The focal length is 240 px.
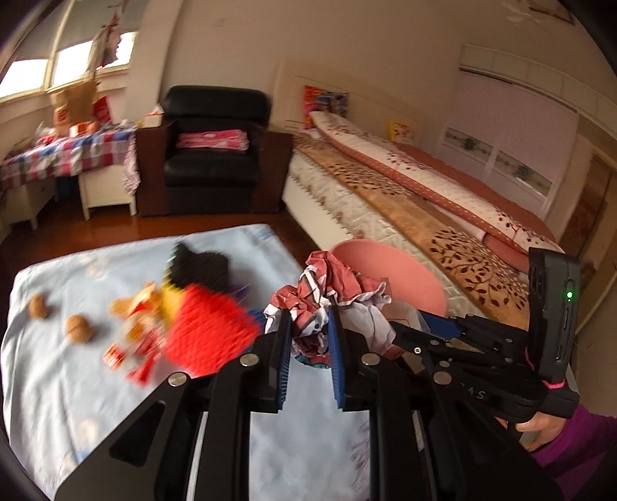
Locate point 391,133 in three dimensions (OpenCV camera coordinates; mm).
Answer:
(829, -1222, 2083)

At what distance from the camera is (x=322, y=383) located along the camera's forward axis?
0.24 m

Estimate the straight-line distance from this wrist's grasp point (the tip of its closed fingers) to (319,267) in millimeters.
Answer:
30

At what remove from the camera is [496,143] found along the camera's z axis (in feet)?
6.39

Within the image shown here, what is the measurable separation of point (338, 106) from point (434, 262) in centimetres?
164.2

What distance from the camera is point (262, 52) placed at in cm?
135.8

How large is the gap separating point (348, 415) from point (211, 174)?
1.29 m

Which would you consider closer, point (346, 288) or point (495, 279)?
point (346, 288)

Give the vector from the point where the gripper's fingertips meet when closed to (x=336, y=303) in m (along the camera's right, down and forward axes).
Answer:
(0.016, -0.007, 0.002)

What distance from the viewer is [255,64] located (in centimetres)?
141.2

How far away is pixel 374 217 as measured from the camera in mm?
833

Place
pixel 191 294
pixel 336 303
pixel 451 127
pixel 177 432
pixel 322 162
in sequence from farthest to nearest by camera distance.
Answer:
pixel 451 127
pixel 322 162
pixel 191 294
pixel 336 303
pixel 177 432

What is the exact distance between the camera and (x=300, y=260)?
1.24m

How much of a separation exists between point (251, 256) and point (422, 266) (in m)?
0.32

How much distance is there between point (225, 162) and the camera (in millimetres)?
1217

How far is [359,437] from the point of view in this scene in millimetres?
187

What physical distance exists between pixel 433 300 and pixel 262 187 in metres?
1.23

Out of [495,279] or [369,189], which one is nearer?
[495,279]

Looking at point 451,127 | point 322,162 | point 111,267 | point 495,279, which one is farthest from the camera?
point 451,127

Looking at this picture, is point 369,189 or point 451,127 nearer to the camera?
point 369,189

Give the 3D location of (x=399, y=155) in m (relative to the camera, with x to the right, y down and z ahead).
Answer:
(0.444, -0.485, 1.036)

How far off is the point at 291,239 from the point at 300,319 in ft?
4.12

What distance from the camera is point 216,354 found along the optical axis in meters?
0.18

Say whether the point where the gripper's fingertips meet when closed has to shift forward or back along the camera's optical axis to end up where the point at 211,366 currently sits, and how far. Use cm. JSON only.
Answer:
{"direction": "forward", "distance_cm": 4.5}

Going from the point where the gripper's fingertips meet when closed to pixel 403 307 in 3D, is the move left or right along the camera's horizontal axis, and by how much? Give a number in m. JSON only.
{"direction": "right", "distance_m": 0.085}

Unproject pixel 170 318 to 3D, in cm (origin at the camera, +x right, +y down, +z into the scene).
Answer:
(-15.8, 7.3, 22.9)

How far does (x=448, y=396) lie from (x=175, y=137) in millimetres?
1612
